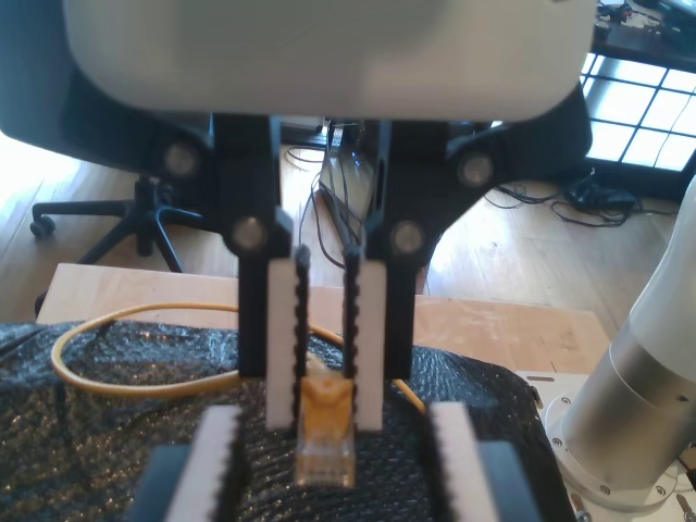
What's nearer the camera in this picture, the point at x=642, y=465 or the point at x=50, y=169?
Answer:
the point at x=642, y=465
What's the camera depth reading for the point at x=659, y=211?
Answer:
around 292.0 cm
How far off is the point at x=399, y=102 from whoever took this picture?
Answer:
around 10.2 cm
